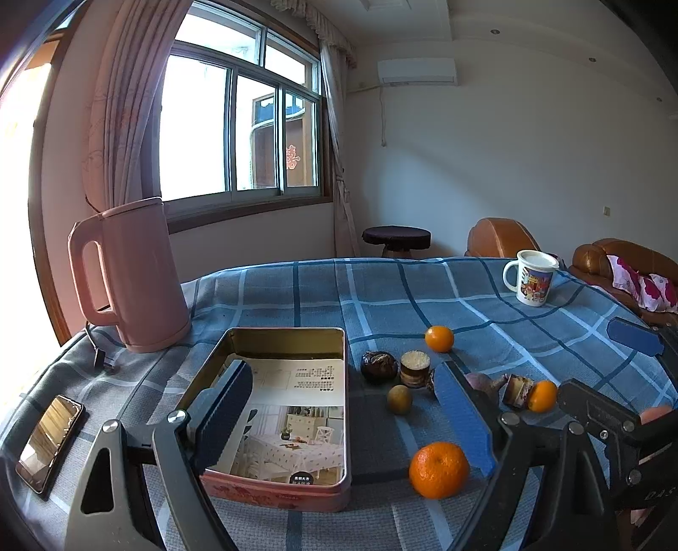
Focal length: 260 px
The point at (356, 279) lies at roughly 492 mm from the camera.
The camera is separated from the point at (187, 399) by 194 mm.
The estimated depth of the point at (480, 402) from the camera is 78 mm.
The camera sees the point at (420, 187) at a depth of 2383 mm.
